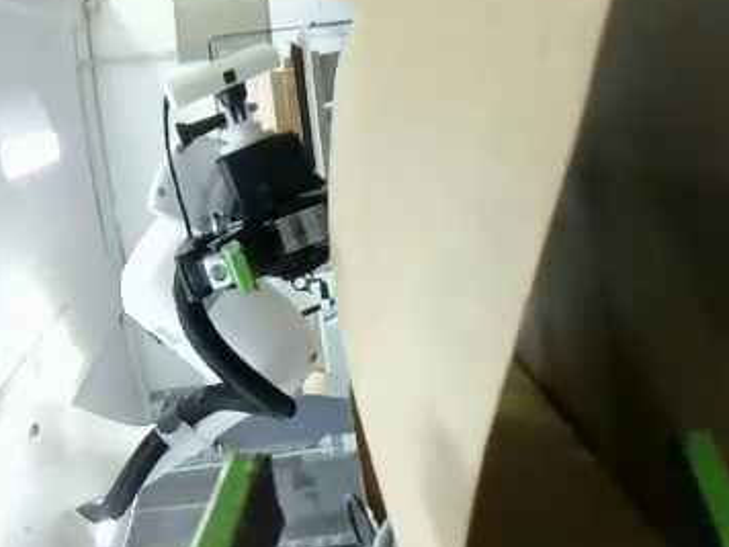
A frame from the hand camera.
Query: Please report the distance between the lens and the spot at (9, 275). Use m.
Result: ~3.631 m.
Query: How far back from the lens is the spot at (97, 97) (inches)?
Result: ~213.5 in.
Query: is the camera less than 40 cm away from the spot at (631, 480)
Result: Yes.
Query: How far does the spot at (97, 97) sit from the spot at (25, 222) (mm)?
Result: ~1858 mm.
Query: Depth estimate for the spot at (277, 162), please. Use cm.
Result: ~46.2 cm.
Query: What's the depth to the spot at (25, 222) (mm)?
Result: ~3919 mm.
